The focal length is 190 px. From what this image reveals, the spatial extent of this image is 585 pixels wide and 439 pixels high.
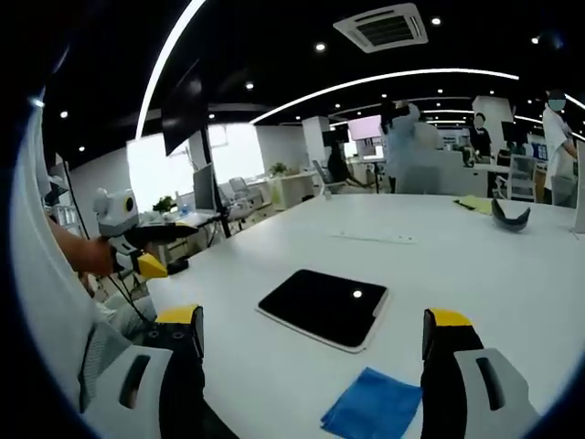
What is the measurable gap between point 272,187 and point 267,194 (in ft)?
1.458

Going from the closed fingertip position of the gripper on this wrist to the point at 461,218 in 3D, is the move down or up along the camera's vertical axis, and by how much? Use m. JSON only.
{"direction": "up", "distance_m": 0.075}

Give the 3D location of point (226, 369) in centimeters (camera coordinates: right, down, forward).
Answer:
(-12.2, 23.2, 22.2)

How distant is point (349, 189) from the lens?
2.385 meters

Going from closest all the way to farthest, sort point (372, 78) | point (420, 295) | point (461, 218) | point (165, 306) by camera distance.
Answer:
point (420, 295) → point (165, 306) → point (461, 218) → point (372, 78)

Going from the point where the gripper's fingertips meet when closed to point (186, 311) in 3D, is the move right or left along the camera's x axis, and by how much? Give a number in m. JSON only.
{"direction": "left", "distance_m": 0.080}

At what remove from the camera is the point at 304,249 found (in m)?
0.603

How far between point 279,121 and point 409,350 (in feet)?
22.801

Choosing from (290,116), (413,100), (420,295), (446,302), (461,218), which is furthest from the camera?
(290,116)

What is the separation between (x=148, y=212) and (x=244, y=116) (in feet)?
14.265

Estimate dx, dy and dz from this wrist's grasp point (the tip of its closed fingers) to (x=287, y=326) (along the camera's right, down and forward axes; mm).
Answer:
(-40, 129, 180)

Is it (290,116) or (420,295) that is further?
(290,116)

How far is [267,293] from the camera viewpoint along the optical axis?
0.415 meters

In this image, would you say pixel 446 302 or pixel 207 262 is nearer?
pixel 446 302

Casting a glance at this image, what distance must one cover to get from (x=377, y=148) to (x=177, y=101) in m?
3.006

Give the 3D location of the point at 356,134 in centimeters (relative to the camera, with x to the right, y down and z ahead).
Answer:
(91.9, -151.8, 299.1)

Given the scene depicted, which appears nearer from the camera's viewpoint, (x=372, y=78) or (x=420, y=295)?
(x=420, y=295)

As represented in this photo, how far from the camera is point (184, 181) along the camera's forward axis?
12.727ft

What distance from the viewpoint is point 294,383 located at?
197mm

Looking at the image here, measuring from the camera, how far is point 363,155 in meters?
3.138

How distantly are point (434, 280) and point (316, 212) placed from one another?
0.691 metres

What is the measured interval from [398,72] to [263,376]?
16.158 ft

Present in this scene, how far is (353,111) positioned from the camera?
19.144 ft

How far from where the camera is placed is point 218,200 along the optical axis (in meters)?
0.993

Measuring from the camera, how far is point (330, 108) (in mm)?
5591

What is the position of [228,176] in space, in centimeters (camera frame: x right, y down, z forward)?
(-205.2, -128.1, 486.7)

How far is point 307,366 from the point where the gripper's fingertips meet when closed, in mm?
180
